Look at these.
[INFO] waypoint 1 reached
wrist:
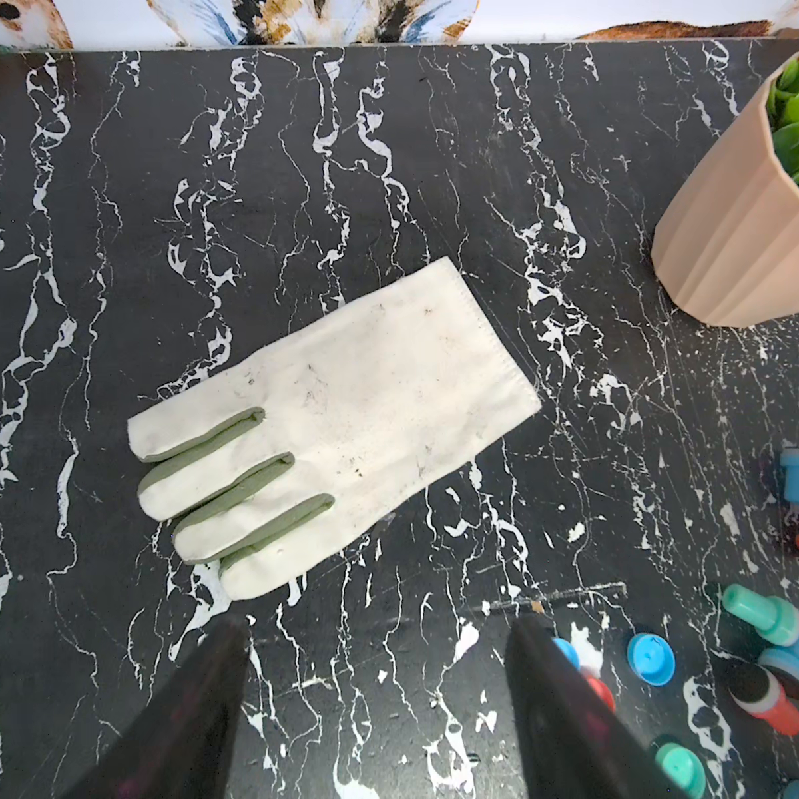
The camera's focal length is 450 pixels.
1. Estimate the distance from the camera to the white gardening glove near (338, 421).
It's roughly 29.8 cm from the lens.
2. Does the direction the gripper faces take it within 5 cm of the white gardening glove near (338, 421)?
Nope.
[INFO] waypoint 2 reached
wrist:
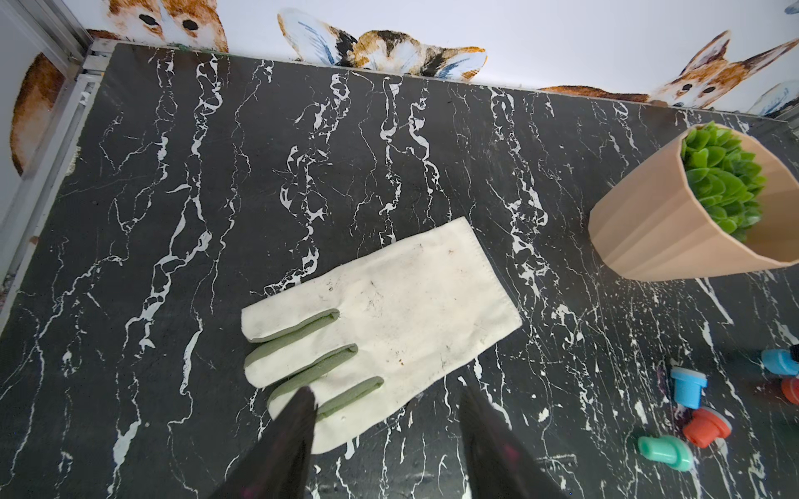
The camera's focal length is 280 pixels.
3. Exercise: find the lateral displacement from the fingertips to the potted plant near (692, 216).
About 25.8 cm right, I think.
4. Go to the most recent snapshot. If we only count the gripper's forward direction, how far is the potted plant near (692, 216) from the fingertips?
16.0 cm.
